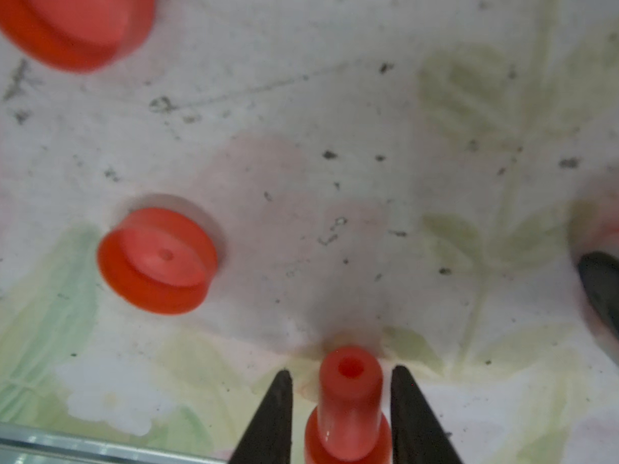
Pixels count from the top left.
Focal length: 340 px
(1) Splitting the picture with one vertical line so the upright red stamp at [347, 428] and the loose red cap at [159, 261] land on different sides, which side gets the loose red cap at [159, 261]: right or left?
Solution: left
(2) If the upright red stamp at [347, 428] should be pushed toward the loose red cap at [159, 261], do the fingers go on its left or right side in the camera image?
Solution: right
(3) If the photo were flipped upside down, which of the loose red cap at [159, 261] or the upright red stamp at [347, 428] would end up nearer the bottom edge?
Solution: the loose red cap
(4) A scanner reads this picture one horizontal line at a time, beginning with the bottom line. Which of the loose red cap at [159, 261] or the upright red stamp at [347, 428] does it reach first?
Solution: the upright red stamp
